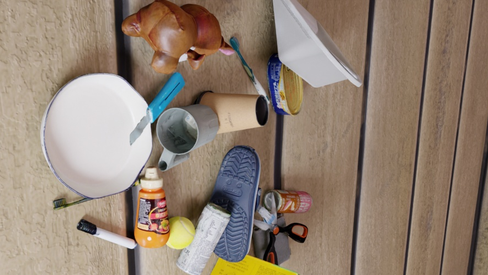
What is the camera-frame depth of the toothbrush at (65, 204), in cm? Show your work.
Opposite edges: (53, 205), (139, 183)
Physical size across the view ≈ 15.5 cm
Size in pixels = sqrt((139 - 53)^2 + (205 - 183)^2) = 89 px
Focal length ≈ 510 px
Depth = focal length * physical size / size in pixels = 510 * 15.5 / 89 = 88.8 cm
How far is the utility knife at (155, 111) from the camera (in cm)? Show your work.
Opposite edges: (182, 75), (129, 141)
Physical size across the view ≈ 14.7 cm
Size in pixels = sqrt((182 - 129)^2 + (141 - 75)^2) = 85 px
Depth = focal length * physical size / size in pixels = 510 * 14.7 / 85 = 88.2 cm
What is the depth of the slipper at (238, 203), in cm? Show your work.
Opposite edges: (244, 145), (224, 259)
Physical size across the view ≈ 25.1 cm
Size in pixels = sqrt((244 - 224)^2 + (259 - 145)^2) = 116 px
Depth = focal length * physical size / size in pixels = 510 * 25.1 / 116 = 110.4 cm
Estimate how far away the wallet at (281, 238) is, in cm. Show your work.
Opposite edges: (280, 214), (280, 264)
Physical size across the view ≈ 12.7 cm
Size in pixels = 264 - 214 = 50 px
Depth = focal length * physical size / size in pixels = 510 * 12.7 / 50 = 129.5 cm
